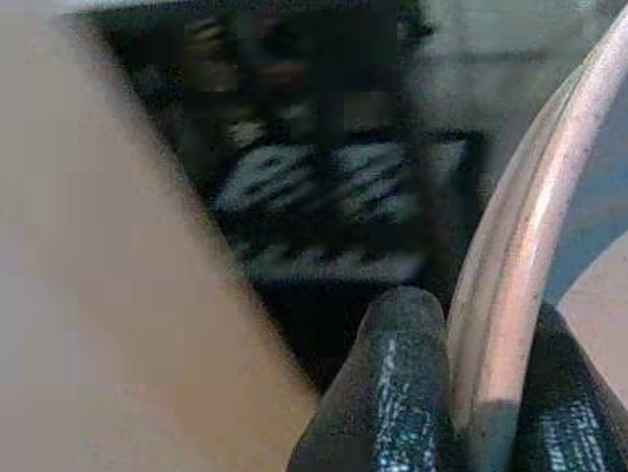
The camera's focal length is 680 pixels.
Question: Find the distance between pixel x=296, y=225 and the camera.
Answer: 0.83 metres

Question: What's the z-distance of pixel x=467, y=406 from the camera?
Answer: 0.07 metres

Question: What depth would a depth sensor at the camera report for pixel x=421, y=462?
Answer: 0.06 metres

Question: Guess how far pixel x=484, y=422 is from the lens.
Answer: 0.06 metres

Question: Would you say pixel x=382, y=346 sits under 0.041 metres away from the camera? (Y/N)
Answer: N

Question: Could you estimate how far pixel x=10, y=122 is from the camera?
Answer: 0.33 metres

